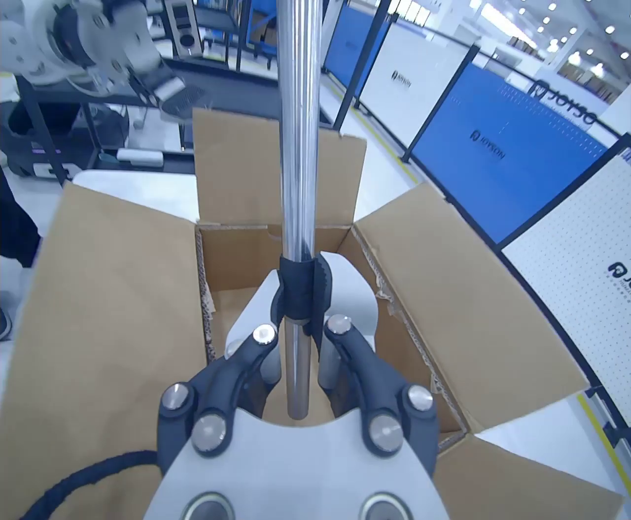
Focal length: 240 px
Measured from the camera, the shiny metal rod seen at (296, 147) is 9 centimetres away.
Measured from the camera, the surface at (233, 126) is 26 centimetres away.
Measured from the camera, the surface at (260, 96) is 70 centimetres away.
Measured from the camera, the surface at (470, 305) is 26 centimetres away.
